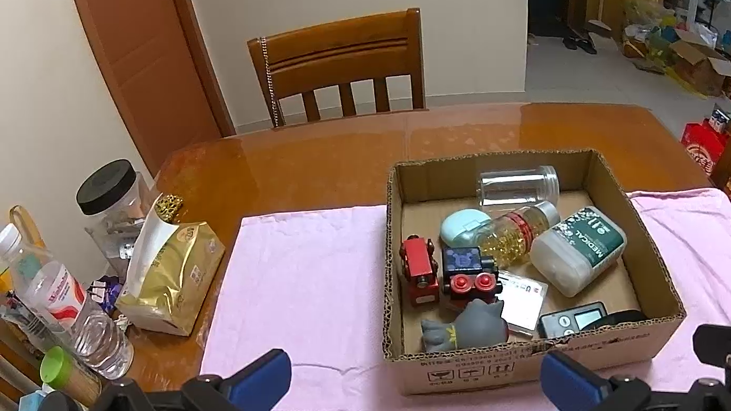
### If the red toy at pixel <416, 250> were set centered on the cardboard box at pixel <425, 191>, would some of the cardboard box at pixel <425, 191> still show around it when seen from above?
yes

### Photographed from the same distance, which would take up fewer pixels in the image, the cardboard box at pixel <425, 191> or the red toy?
the red toy

